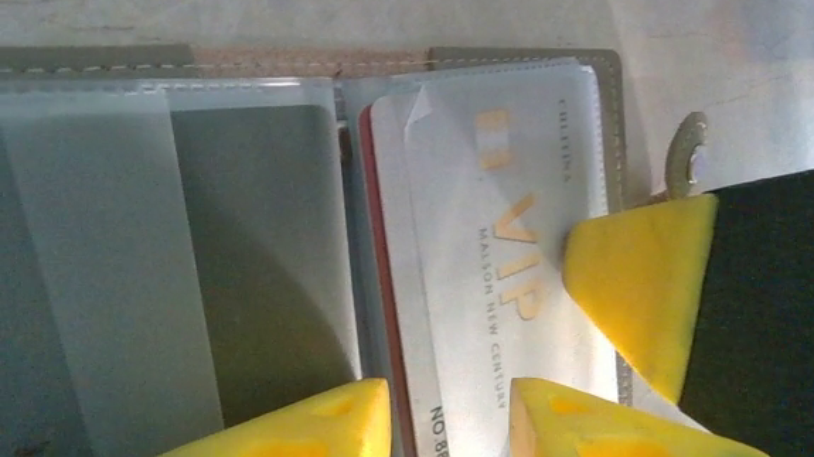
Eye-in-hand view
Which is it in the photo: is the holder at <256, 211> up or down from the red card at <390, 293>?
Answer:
up
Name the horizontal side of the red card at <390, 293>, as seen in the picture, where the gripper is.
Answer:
right
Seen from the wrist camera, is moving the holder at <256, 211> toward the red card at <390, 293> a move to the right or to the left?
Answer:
right
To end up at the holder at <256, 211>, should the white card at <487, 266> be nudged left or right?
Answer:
left
